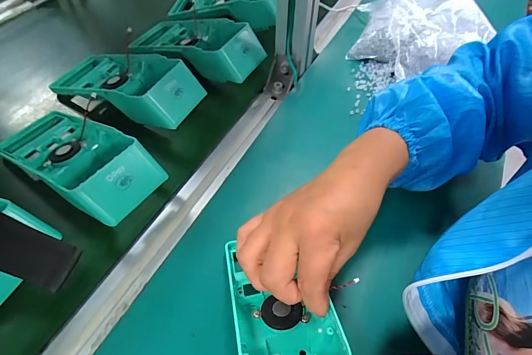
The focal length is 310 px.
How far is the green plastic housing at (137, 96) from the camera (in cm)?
38.9
